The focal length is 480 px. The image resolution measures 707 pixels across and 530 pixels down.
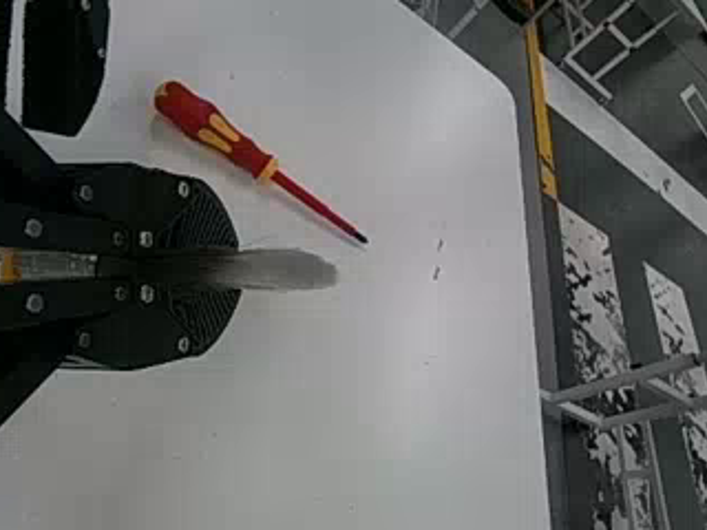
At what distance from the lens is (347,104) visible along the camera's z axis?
514mm

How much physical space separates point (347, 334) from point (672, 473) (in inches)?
82.44

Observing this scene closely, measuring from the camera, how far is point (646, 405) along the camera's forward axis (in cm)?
191.9

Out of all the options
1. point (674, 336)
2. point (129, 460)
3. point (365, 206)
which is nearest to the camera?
point (129, 460)

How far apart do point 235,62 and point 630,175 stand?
3196mm

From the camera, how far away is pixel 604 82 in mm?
3529

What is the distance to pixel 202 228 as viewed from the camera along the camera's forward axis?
0.19 meters

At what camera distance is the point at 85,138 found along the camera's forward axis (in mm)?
341

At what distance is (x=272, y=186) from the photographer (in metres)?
0.41

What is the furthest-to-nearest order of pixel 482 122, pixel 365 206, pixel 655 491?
pixel 655 491, pixel 482 122, pixel 365 206

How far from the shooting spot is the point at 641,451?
1742 mm

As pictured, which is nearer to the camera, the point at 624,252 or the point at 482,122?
the point at 482,122

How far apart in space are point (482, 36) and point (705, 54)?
5.40 m

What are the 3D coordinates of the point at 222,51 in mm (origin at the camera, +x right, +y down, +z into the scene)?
(-120, -196, 448)

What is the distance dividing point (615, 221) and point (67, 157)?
2.77 meters

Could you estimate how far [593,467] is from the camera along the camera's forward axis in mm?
1583

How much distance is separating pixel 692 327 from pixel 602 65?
1.91 m

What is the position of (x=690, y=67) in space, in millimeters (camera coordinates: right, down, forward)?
(4370, -2573, 5838)

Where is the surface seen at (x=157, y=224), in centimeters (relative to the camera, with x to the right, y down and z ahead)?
(-6.6, -1.4, 16.8)

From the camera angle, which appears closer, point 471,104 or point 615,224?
point 471,104

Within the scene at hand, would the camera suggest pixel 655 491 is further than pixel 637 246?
No

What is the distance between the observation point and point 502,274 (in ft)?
1.73

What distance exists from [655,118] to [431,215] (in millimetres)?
4382
